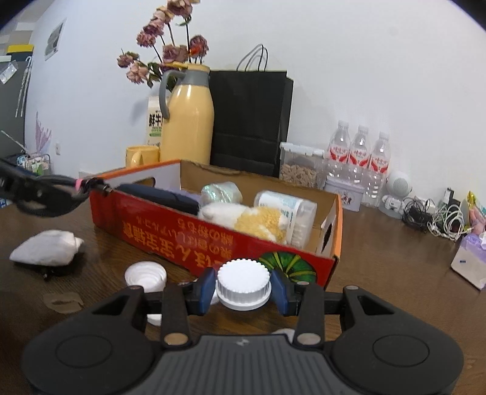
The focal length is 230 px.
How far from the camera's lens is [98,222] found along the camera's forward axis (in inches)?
11.06

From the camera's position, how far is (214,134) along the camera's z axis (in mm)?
631

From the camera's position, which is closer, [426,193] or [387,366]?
[387,366]

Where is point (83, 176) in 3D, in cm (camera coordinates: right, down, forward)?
(-97.4, -26.0, 110.7)

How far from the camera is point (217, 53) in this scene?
0.633m

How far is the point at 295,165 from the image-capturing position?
553 millimetres

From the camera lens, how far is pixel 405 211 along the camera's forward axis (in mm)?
549

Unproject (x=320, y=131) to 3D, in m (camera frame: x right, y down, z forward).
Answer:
(0.228, -0.263, 0.618)

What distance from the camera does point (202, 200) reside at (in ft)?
1.127

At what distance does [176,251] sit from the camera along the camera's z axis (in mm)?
226

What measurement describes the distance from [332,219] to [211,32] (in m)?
0.782

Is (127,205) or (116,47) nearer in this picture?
(127,205)

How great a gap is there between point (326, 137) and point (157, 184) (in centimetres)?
49.5

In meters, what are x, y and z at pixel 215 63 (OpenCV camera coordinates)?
(-0.098, -0.544, 0.648)

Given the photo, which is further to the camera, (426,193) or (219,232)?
(426,193)

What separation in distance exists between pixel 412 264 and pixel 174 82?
2.585ft

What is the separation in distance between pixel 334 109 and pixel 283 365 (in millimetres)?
692

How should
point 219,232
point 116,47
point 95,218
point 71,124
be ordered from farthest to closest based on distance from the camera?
point 71,124
point 116,47
point 95,218
point 219,232

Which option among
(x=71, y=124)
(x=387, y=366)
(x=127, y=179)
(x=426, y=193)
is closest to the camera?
(x=387, y=366)

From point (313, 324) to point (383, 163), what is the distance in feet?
2.031

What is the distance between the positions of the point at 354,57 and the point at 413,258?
0.583 metres

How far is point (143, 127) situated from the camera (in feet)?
2.780

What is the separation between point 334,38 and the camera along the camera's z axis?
1.591 feet
